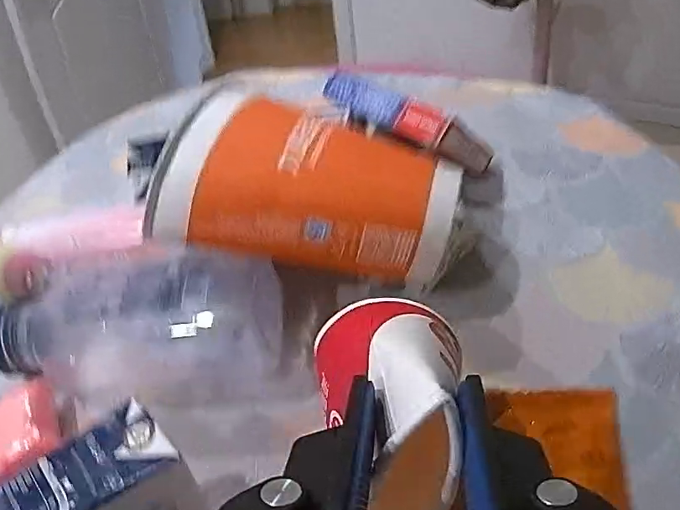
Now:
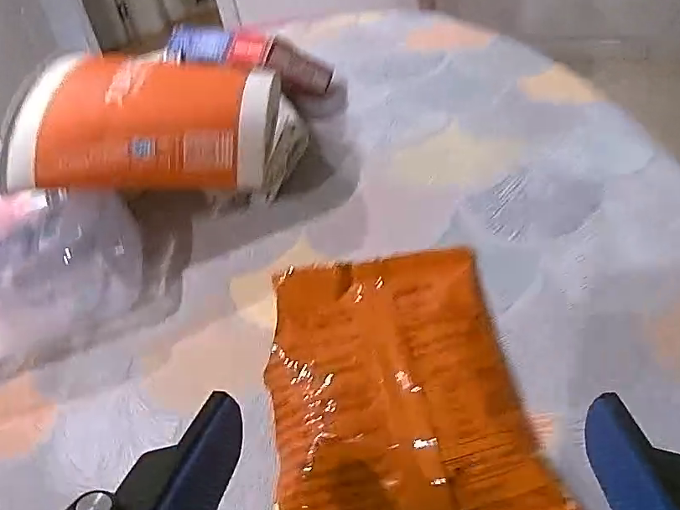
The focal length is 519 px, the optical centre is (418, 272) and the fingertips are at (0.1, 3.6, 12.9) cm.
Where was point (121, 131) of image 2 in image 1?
[294, 204]
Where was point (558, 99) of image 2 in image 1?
out of view
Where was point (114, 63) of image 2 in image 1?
[286, 117]
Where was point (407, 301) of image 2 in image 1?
[555, 440]
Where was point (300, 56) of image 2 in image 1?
[468, 136]
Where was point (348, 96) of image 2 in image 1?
[505, 184]
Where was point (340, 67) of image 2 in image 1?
[499, 150]
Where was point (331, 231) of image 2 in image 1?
[486, 343]
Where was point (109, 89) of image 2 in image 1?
[283, 151]
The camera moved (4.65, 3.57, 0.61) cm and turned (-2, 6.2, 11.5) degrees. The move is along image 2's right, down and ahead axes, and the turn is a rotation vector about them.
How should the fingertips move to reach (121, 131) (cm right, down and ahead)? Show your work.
Match in image 1: (294, 204)
Lens distortion: too large to triangulate
Depth ≈ 17.3 cm
Right of the camera ≈ -11.6 cm
Down from the camera ≈ -5.5 cm
Offset = (right, down, depth) - fingertips = (-11.6, -5.5, 17.3) - (0.1, 3.6, 12.9) = (-11.7, -9.1, 4.4) cm
Between the fingers? no
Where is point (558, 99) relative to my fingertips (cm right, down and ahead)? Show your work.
Match in image 1: out of view, so can't triangulate
Depth ≈ 25.7 cm
Right of the camera ≈ 7.4 cm
Down from the camera ≈ -9.2 cm
Offset = (right, down, depth) - fingertips = (7.4, -9.2, 25.7) - (0.1, 3.6, 12.9) = (7.3, -12.8, 12.8) cm
Between the fingers? no
